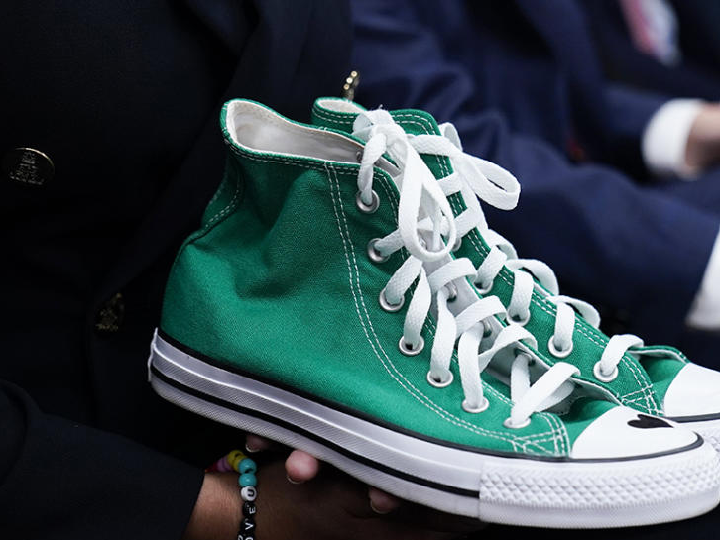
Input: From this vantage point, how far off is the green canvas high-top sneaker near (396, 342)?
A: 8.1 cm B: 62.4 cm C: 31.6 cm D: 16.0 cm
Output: B: 62.4 cm
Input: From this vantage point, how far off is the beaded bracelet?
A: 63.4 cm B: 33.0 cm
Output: A: 63.4 cm
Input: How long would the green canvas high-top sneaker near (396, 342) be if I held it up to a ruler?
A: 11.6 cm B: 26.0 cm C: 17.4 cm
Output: B: 26.0 cm
